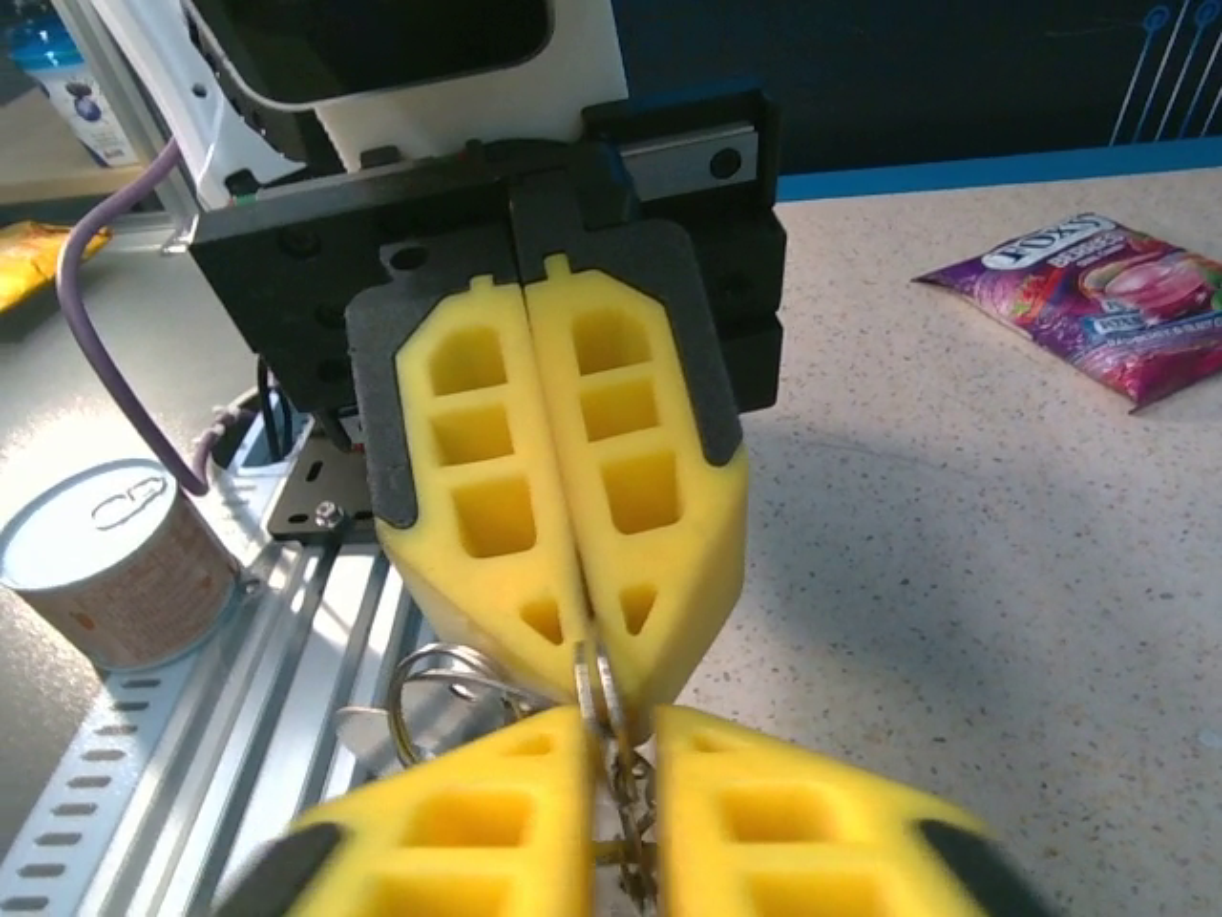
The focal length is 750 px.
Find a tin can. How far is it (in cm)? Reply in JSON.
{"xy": [111, 554], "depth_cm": 29.8}
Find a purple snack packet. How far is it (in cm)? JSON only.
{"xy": [1104, 295], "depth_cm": 41.9}
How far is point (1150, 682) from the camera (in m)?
0.28
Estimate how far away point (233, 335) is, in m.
0.54
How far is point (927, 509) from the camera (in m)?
0.36
